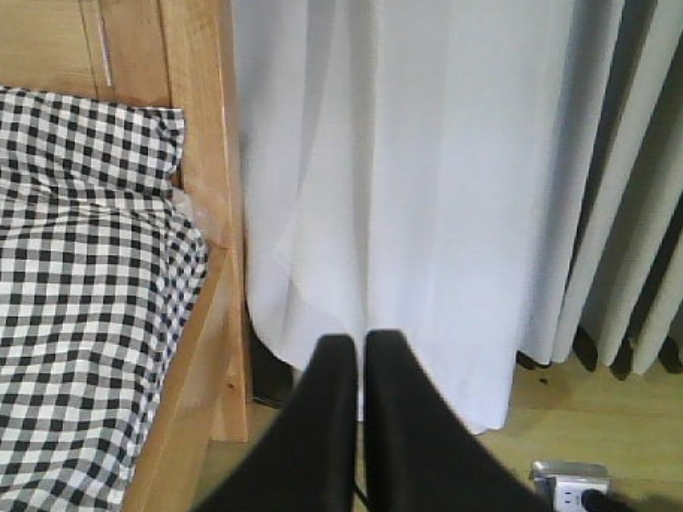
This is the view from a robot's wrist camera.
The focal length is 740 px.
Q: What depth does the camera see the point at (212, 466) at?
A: 47.2 in.
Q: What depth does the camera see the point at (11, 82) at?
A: 33.7 in.
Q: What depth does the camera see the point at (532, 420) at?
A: 50.8 in.
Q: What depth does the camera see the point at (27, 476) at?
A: 22.4 in.
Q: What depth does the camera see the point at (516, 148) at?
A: 37.2 in.
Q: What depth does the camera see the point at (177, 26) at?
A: 31.0 in.
